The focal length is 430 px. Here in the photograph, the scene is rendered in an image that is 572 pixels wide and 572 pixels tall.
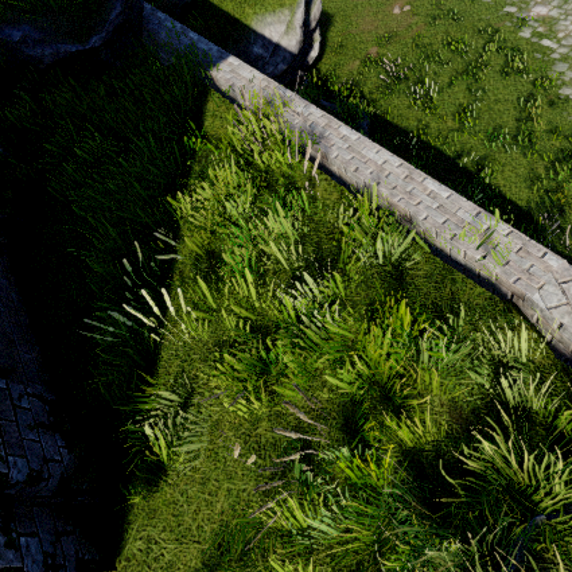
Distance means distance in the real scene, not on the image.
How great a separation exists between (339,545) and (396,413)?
1033mm

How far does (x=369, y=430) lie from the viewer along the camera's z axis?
11.6ft

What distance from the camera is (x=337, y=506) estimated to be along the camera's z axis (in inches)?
142

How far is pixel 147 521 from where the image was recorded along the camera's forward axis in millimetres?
4001

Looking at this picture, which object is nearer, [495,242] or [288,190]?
[495,242]

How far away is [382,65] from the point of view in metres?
13.0

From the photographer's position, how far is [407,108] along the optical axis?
1186 cm

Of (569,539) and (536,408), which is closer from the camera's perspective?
(569,539)

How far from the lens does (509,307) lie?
12.7ft

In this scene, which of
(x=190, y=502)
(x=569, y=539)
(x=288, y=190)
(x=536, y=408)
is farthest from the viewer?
(x=288, y=190)

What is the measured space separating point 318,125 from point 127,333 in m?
3.53

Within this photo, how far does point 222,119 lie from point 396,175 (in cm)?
312

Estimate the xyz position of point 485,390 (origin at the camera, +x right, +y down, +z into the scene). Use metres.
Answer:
(1.63, 0.83, 3.55)

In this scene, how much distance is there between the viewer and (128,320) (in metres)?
4.97

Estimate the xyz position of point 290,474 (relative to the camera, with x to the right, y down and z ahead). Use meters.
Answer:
(0.05, 1.53, 3.82)

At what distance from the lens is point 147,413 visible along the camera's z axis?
14.2 ft

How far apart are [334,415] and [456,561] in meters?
1.33

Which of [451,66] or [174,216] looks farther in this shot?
[451,66]

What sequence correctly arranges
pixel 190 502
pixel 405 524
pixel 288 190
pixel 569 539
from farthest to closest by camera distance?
pixel 288 190 → pixel 190 502 → pixel 405 524 → pixel 569 539

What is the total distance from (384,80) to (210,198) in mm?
9785

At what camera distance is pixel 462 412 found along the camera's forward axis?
3.57 m

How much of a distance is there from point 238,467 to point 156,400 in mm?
1102

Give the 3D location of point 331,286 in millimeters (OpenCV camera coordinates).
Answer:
(470, -25, 4329)
